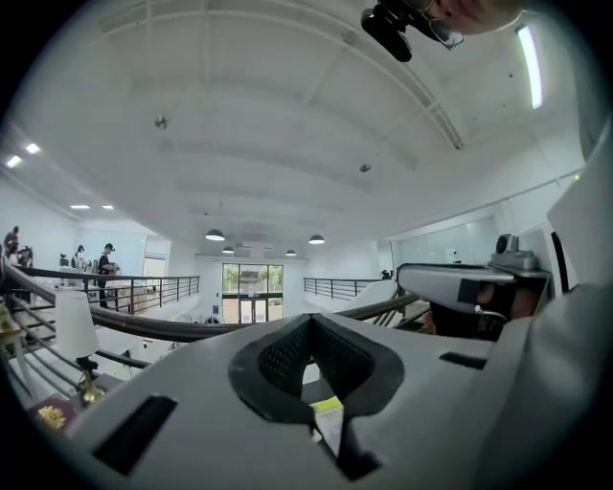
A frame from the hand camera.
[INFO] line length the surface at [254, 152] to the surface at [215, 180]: 1436mm
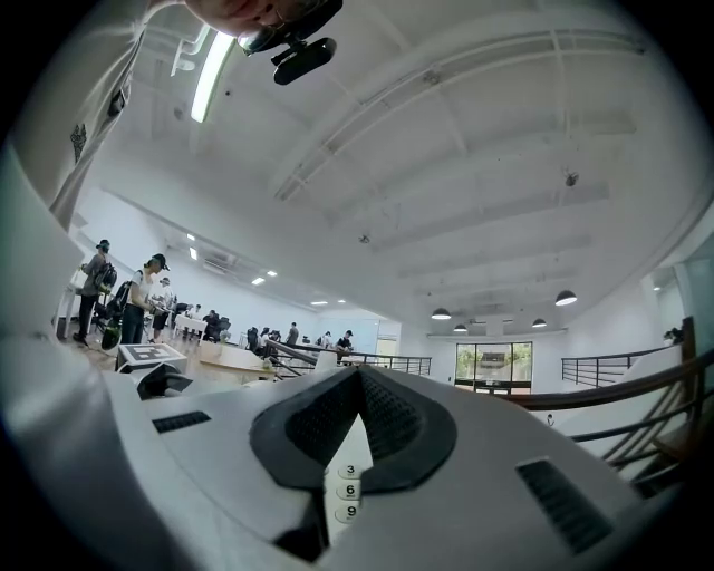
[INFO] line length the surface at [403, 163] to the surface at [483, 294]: 5067mm
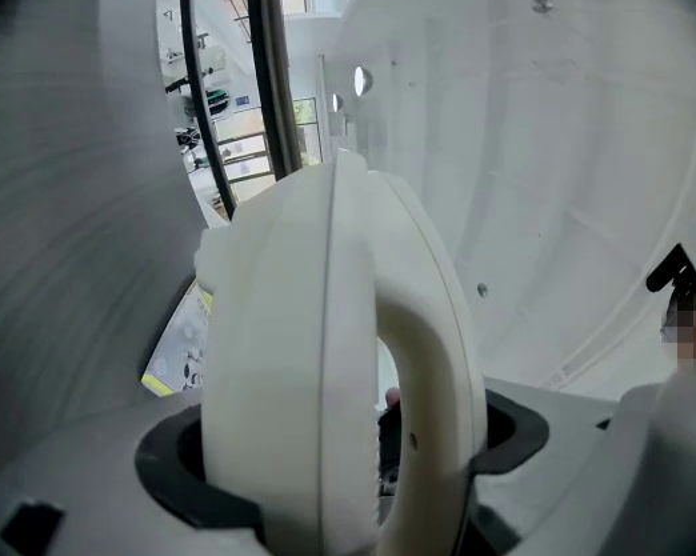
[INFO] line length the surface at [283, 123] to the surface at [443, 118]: 4029mm
